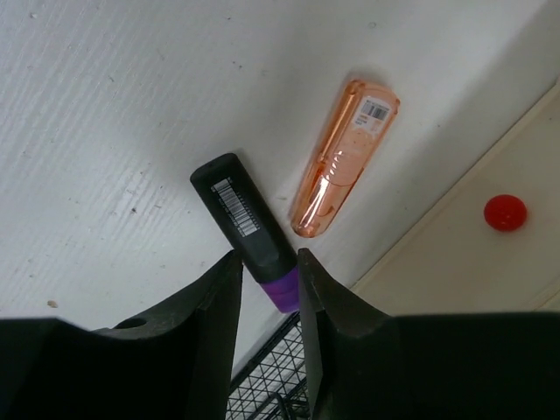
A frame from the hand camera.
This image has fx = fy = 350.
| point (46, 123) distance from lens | 13 centimeters. |
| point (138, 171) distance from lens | 15 centimeters. |
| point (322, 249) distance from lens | 21 centimeters. |
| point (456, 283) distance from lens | 19 centimeters. |
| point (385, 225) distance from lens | 22 centimeters. |
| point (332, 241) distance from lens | 21 centimeters. |
